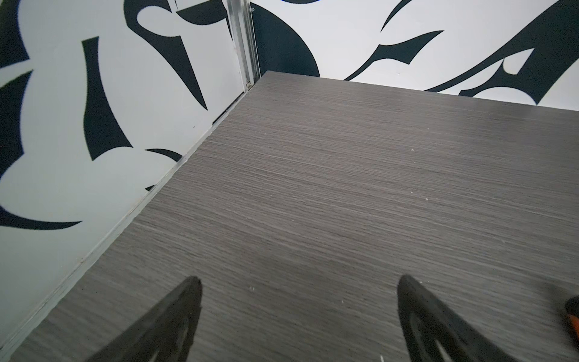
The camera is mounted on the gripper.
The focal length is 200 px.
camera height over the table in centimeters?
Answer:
17.6
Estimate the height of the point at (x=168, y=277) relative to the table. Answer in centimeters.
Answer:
0.0
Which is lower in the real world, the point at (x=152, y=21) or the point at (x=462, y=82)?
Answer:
point at (x=462, y=82)
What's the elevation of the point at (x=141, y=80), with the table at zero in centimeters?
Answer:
8.1
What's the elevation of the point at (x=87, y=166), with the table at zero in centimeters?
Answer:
3.7
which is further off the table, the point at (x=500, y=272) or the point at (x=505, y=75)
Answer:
point at (x=505, y=75)
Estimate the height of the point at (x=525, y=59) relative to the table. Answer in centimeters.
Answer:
5.7
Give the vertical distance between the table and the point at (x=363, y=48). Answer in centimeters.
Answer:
5.8
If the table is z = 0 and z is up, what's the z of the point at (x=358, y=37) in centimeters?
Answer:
7.5
